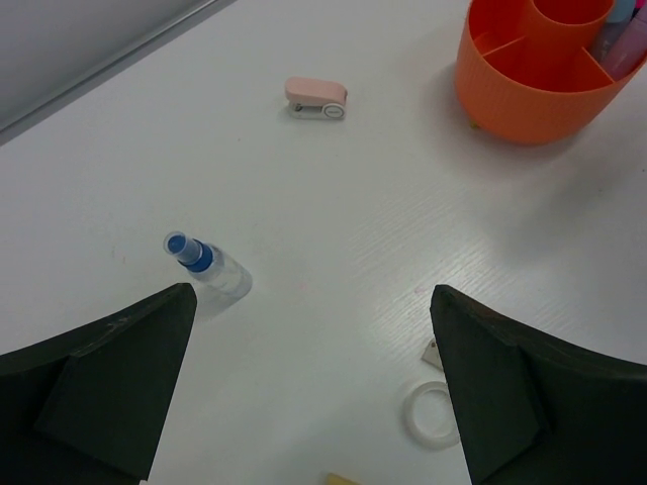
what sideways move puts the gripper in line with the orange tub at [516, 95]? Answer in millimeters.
162 millimetres right

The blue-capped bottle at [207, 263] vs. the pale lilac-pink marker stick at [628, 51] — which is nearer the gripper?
the blue-capped bottle

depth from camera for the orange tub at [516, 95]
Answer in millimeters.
322 millimetres

